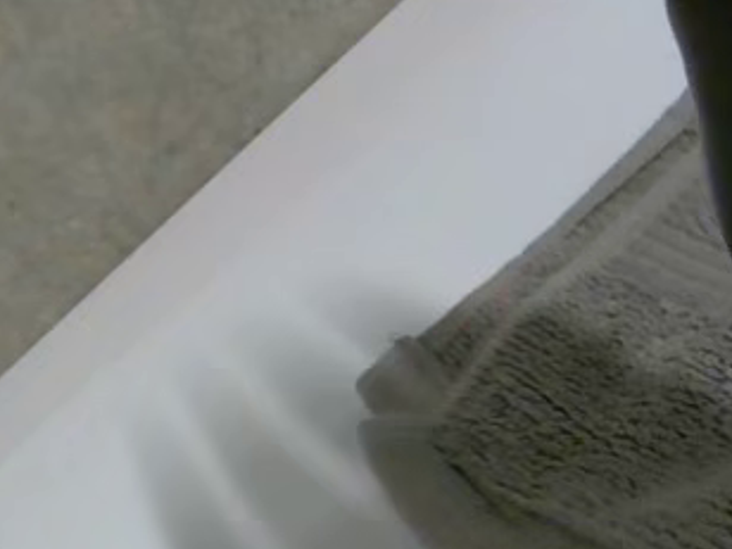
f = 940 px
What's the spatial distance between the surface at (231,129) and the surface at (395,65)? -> 0.112 m
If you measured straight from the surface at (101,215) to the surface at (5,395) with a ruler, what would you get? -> 0.115 m
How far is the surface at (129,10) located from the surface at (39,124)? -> 0.084 m
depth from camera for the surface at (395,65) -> 0.501 m
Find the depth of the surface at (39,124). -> 0.508 m
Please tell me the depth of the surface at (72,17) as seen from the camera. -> 0.502 m
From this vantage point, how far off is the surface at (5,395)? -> 0.499 m
